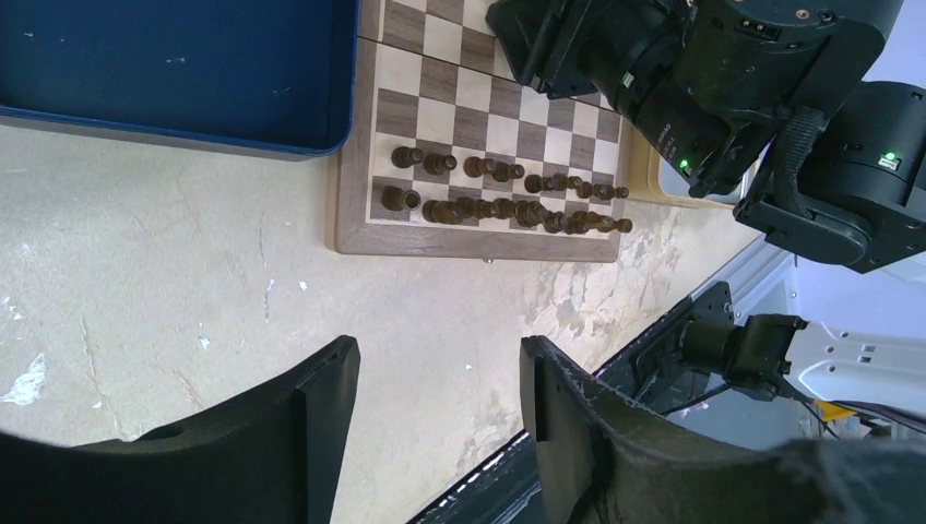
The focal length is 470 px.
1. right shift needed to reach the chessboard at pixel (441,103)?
No.
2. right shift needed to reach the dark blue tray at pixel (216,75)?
No.
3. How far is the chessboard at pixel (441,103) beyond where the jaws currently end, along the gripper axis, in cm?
23.9 centimeters more.
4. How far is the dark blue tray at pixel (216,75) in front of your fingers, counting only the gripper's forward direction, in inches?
I'd say 7.8 inches.
